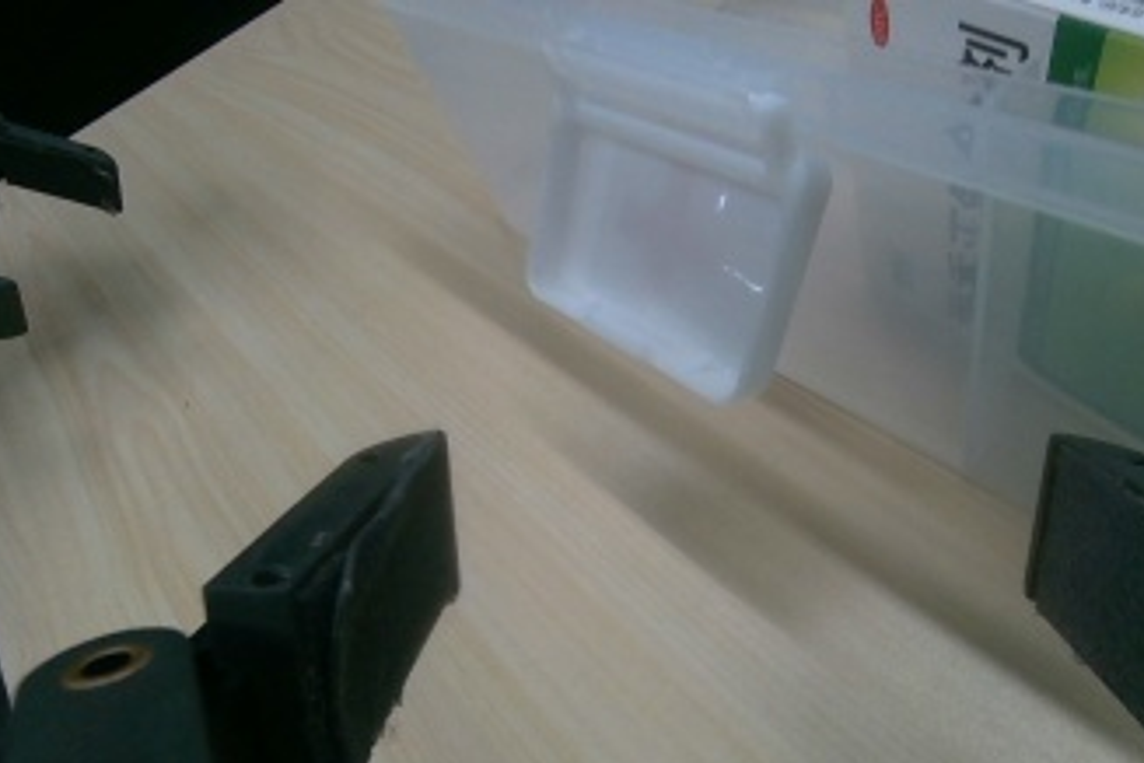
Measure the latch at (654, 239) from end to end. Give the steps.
Actual span ≈ 6.0 cm
Edges: (622, 348), (708, 60)
Span in pixels = sqrt((708 - 622)^2 + (348 - 60)^2) = 301 px
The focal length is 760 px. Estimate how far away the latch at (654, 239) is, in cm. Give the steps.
Depth = focal length * actual span / span in pixels = 760 * 6.0 / 301 = 15.1 cm
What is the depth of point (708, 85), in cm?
12.7
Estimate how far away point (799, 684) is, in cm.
16.8
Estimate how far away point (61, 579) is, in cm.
24.6
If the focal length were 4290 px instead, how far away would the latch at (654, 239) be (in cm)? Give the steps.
Depth = focal length * actual span / span in pixels = 4290 * 6.0 / 301 = 85.5 cm
